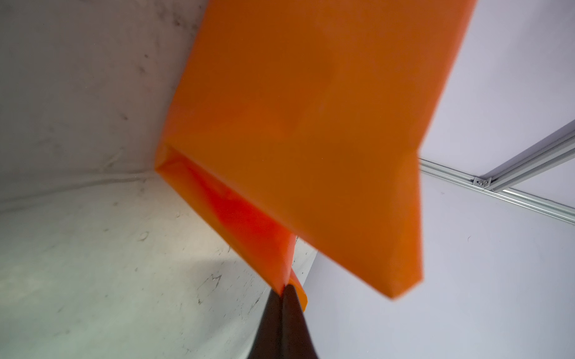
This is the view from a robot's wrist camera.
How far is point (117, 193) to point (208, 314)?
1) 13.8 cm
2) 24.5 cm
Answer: 1
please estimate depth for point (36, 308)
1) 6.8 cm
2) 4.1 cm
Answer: 1
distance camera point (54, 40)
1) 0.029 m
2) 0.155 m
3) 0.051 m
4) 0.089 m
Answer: 3
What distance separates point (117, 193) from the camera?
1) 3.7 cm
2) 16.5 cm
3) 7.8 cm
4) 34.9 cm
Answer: 3
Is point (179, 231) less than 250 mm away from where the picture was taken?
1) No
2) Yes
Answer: 2
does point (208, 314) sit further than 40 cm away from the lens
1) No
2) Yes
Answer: 1
